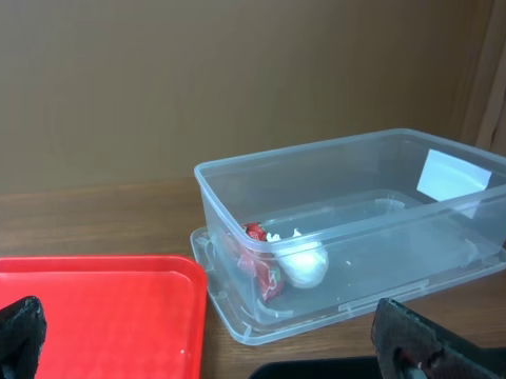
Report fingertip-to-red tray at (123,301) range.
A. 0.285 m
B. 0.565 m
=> A
